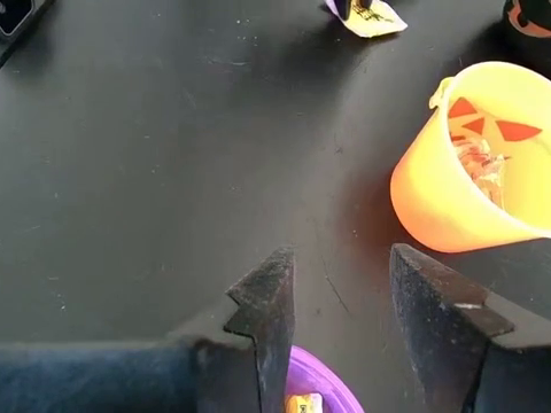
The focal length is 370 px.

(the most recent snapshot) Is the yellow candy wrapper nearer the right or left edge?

right

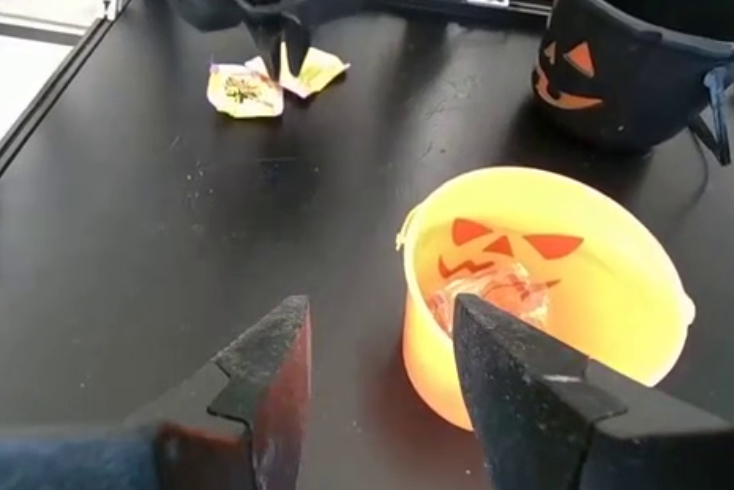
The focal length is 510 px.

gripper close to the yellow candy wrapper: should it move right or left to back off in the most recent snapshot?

right

